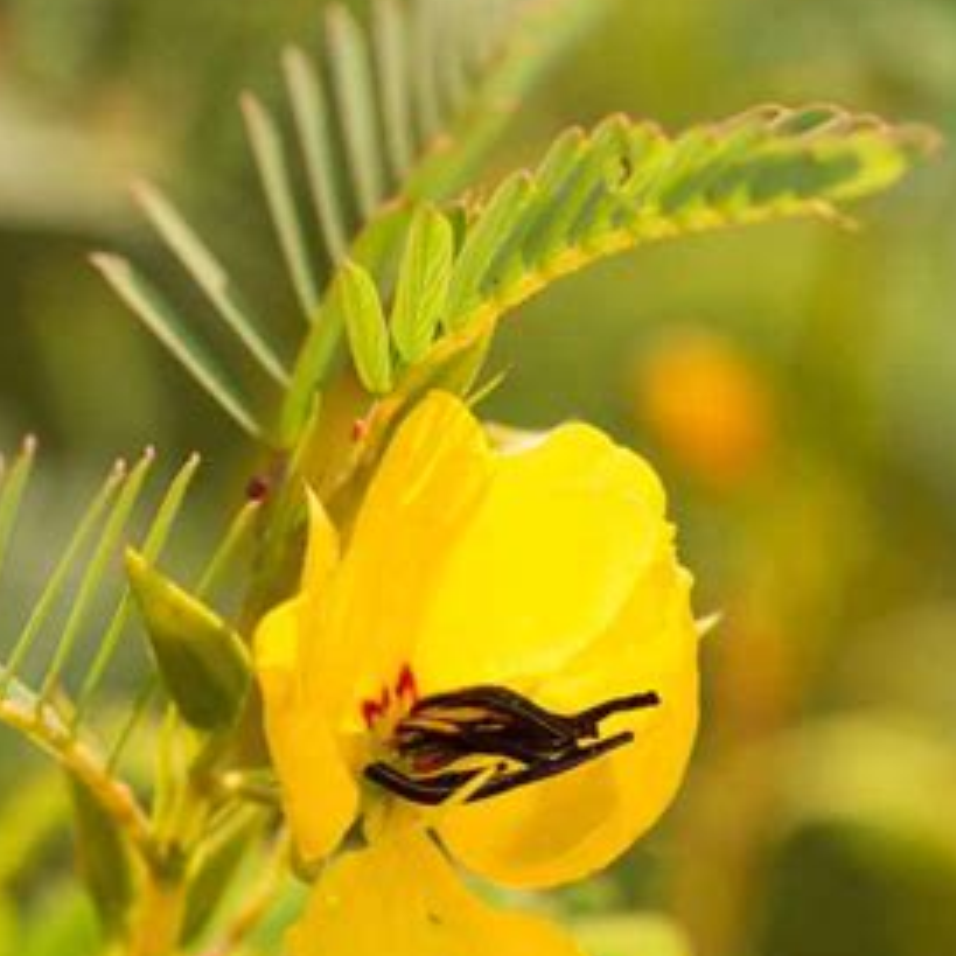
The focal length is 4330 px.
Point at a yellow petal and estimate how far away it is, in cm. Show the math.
Position in the image: (358, 614)
Opposite edges: (292, 835), (446, 397)
Size in the image = sqrt((446 - 292)**2 + (835 - 397)**2) = 464 px
Physical size ~ 2.0 cm
Depth = focal length * physical size / size in the image = 4330 * 2.0 / 464 = 18.7 cm
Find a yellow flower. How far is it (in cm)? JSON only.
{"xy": [495, 772], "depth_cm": 19.9}
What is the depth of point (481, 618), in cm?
19.8
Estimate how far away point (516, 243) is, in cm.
19.3
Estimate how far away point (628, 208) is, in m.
0.196
